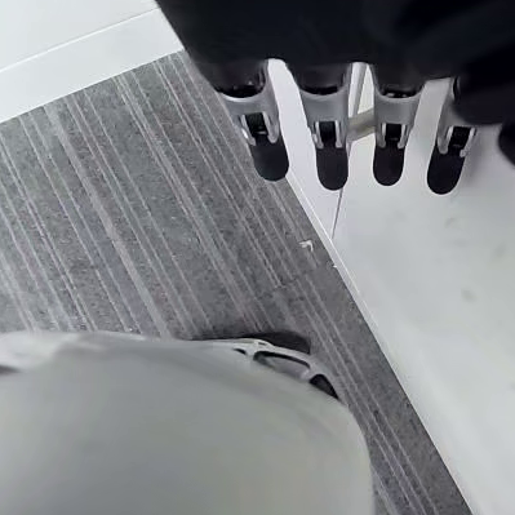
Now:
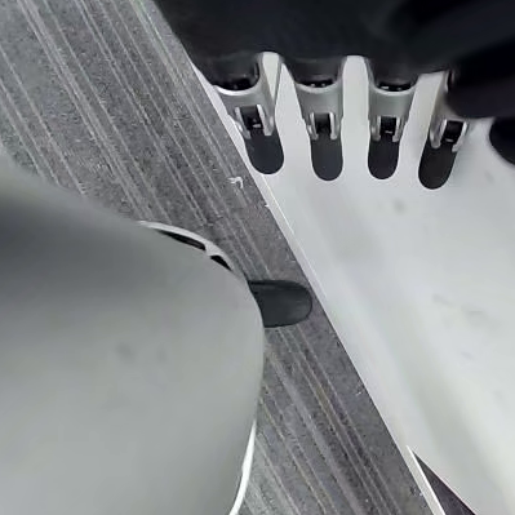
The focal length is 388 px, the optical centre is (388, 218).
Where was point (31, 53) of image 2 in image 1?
[137, 146]
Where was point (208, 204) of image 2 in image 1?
[282, 268]
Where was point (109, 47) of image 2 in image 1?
[199, 136]
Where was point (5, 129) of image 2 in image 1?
[115, 212]
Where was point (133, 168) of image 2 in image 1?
[218, 239]
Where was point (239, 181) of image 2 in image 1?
[309, 244]
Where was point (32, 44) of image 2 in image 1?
[137, 139]
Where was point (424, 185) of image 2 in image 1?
moved
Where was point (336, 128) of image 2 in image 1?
moved
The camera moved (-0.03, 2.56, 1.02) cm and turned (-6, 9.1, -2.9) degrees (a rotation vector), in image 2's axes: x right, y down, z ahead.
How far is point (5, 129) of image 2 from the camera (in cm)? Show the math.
Same point in image 1: (115, 212)
Lens distortion: small
With the camera's turn undone = (115, 212) rotated by (6, -9.1, 2.9) degrees = (9, 150)
Parallax in y = 150 − 129 = 21 px
Pixels from centre = 150 − 218 = -68 px
Depth = (focal length × move down − pixels from centre × move ahead) / parallax = (388 × 2.56 − (-68) × 1.02) / 21 = (993.28 − (-69.36)) / 21 = 1062.64 / 21 = 50.6 cm
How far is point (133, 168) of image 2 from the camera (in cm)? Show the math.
Same point in image 1: (218, 239)
Lens distortion: small
With the camera's turn undone = (218, 239) rotated by (6, -9.1, 2.9) degrees = (138, 187)
Parallax in y = 187 − 168 = 19 px
Pixels from centre = 187 − 218 = -31 px
Depth = (focal length × move down − pixels from centre × move ahead) / parallax = (388 × 2.56 − (-31) × 1.02) / 19 = (993.28 − (-31.62)) / 19 = 1024.9 / 19 = 53.9 cm
